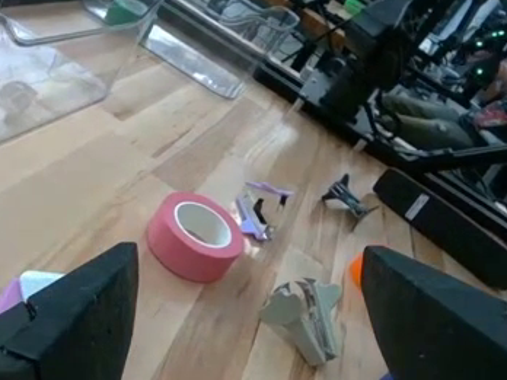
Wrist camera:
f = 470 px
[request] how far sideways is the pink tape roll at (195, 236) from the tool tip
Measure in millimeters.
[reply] Maybe 21 millimeters to the left.
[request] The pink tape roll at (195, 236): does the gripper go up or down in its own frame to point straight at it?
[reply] It's down.
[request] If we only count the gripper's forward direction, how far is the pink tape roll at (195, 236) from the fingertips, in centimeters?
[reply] 20 centimeters more.
